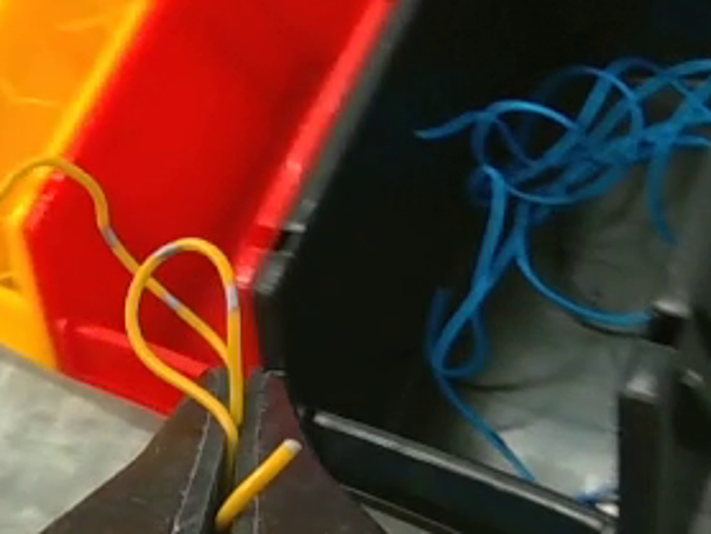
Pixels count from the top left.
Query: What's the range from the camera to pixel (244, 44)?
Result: Looks like 41.2 centimetres.
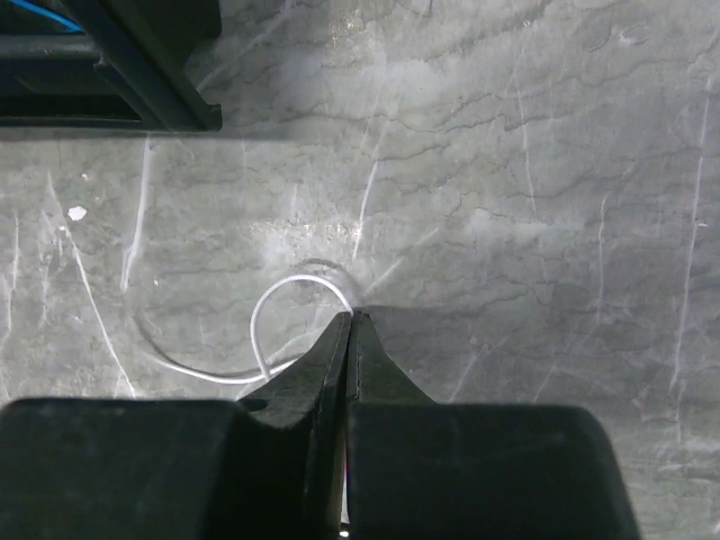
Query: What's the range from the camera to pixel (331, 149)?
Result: Looks like 13.3 centimetres.
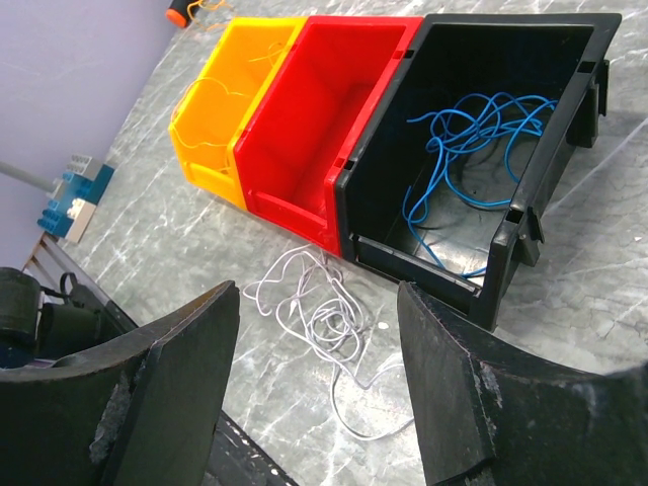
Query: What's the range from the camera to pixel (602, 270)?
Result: Looks like 23.9 centimetres.
